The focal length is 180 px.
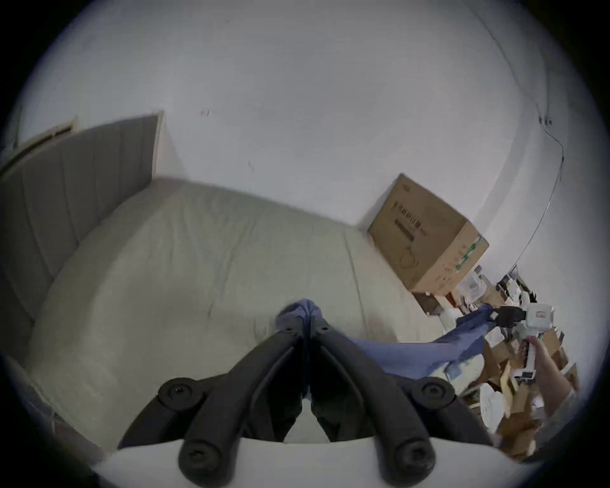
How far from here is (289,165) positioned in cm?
95.7

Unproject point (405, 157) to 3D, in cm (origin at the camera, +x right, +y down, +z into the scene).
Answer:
(67.5, -58.8, 100.3)

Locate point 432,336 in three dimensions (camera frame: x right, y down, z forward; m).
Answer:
(0.594, 0.430, 0.637)

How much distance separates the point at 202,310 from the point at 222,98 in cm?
95.8

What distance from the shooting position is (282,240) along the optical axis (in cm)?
78.0

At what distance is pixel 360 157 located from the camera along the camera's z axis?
0.981 metres

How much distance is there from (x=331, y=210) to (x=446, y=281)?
2.927 ft

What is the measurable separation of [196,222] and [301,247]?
45.6 centimetres

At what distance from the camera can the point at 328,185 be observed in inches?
42.21

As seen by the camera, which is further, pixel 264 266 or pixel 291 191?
pixel 291 191

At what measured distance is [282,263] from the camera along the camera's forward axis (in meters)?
0.659

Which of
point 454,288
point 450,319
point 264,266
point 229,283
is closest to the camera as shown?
point 229,283

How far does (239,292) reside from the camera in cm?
48.7

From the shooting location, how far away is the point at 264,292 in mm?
524

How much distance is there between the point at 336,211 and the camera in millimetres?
1197

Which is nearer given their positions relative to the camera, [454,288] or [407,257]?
[407,257]

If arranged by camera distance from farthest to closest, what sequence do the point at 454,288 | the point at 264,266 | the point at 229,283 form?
the point at 454,288, the point at 264,266, the point at 229,283

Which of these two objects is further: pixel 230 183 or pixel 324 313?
pixel 230 183

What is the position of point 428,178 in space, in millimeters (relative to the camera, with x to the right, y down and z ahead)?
(935, -508, 1113)

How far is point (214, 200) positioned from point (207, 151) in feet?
1.005

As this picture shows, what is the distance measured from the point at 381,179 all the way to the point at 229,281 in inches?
42.91

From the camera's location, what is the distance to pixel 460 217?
0.654 m

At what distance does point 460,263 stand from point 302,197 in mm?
1052
